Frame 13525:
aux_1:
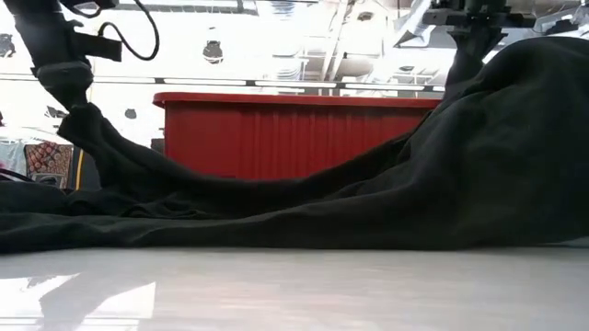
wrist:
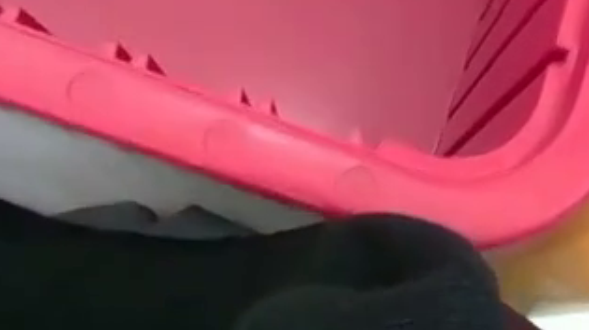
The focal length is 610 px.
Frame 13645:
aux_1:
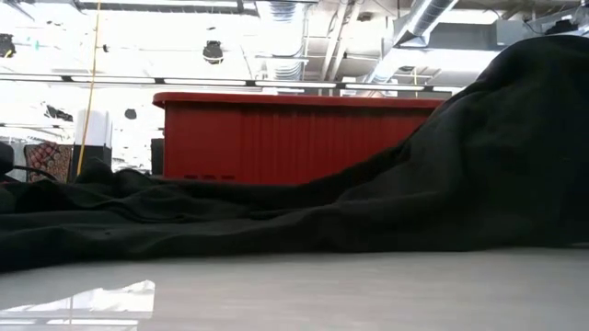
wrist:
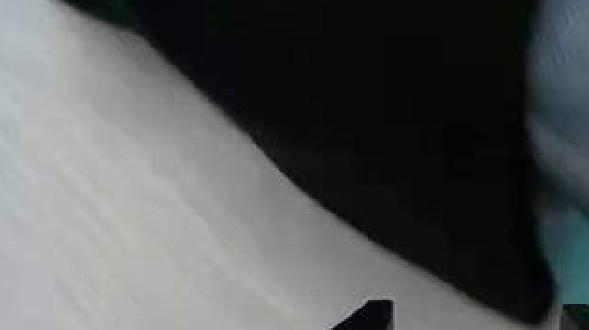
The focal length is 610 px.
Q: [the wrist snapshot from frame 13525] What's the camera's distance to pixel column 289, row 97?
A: 12.7 in.
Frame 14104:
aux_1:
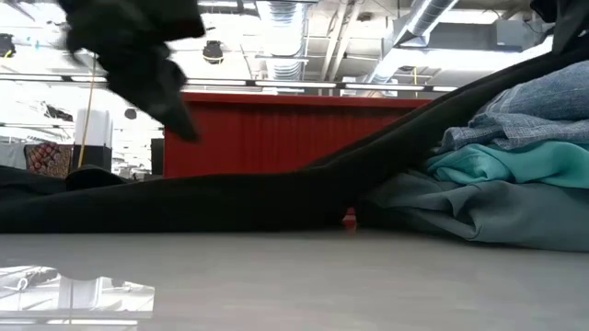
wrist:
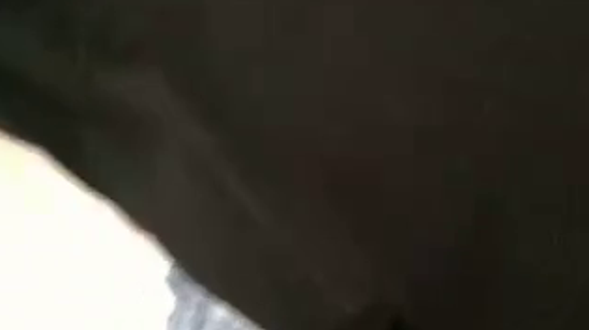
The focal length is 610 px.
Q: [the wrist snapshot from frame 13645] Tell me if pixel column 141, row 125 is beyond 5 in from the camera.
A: Yep
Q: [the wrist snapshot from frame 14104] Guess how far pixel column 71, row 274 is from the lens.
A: I'd say 19.5 in.
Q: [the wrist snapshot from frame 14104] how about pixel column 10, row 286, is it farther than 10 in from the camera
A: Yep
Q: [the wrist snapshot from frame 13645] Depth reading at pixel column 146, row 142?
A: Estimated at 10.3 in.
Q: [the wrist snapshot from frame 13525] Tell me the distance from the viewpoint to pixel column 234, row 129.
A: Close to 5.9 in.
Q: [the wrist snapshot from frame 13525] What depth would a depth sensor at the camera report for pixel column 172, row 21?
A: It's about 13.1 in away.
